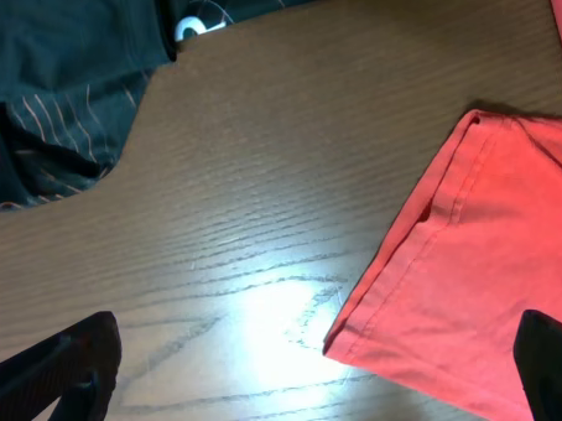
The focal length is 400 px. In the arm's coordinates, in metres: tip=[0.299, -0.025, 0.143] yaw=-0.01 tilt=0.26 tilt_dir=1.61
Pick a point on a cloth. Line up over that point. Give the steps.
Cloth: at (43, 51)
Spot straight below the gripper: (319, 209)
Gap right in the picture ~ -0.160 m
Gap up in the picture ~ 0.094 m
Picture right, in the arm's axes = (cos(yaw), sin(yaw)) = (cos(-0.01), sin(-0.01)) = (1.000, -0.010)
Picture up, in the arm's axes = (-sin(yaw), cos(yaw)) = (0.010, 1.000)
Move = gap right * picture right + gap up * picture up = -0.160 * (1.000, -0.010) + 0.094 * (0.010, 1.000) = (-0.159, 0.096) m
New position = tip + move = (0.299, -0.025) + (-0.159, 0.096) = (0.140, 0.071) m
Distance to move = sqrt((-0.159)**2 + 0.096**2) = 0.186 m
Lined up before moving (within 0.02 m)? 0.186 >= 0.02, so no
